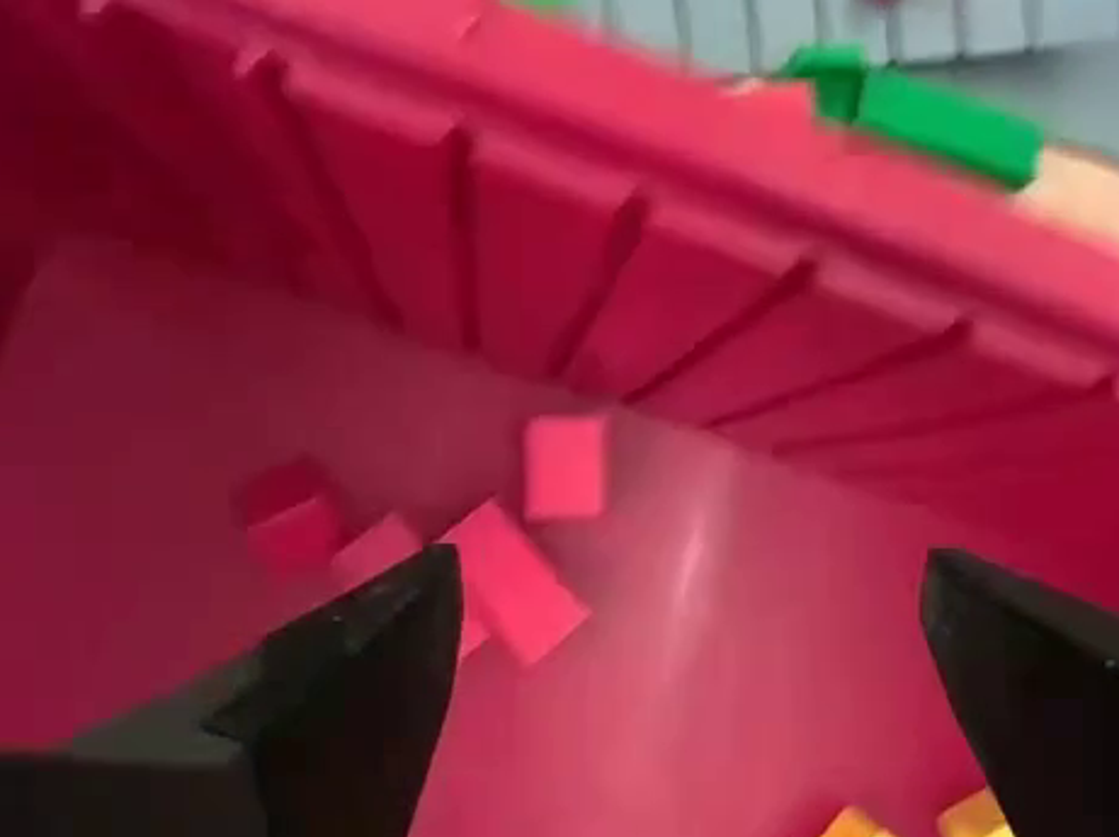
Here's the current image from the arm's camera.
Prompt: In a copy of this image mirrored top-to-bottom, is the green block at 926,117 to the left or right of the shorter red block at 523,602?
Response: Right.

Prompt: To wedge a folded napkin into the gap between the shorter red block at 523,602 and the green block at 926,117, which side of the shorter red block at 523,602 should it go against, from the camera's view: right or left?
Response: Right.

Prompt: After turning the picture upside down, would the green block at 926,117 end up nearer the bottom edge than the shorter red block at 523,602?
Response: Yes.

